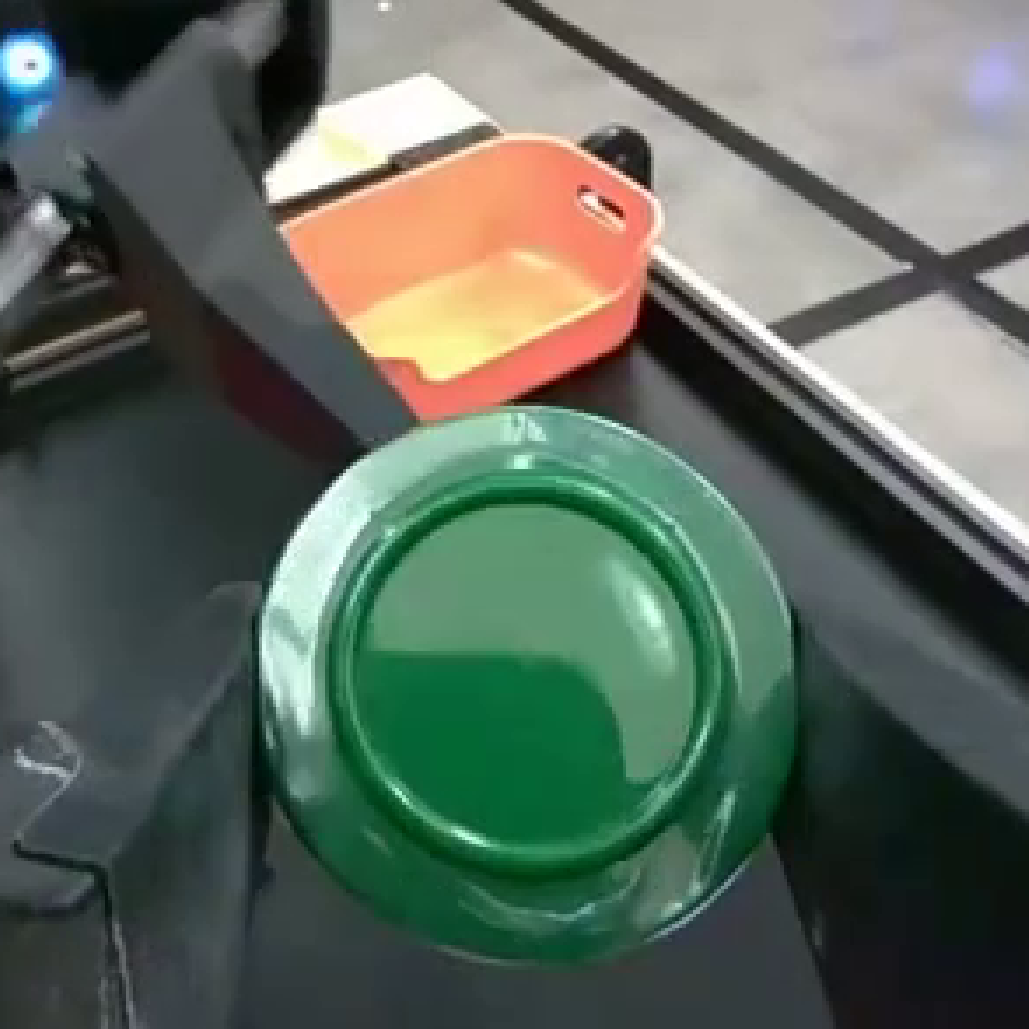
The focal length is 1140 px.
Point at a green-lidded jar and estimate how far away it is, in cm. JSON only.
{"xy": [526, 645], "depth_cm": 9.1}
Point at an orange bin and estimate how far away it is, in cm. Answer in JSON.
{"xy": [474, 264], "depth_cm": 53.3}
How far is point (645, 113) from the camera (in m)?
2.41
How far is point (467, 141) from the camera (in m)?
0.63
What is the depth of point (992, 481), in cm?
154.0
